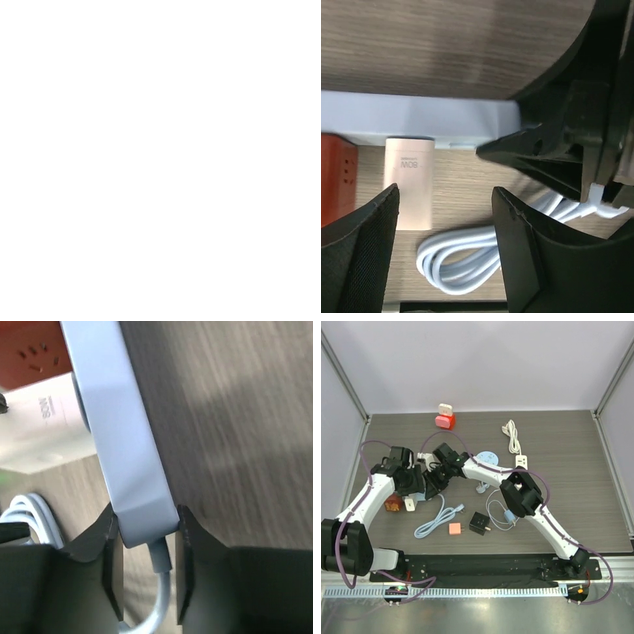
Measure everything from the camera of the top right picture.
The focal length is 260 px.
### How far off is the white strip near (381,114) from the hand's fingertips? A rough figure will do.
roughly 6 centimetres

### What's the straight-line gap from fingertip to the plug near (410,179)? A rough figure will do.
Something like 2 centimetres.

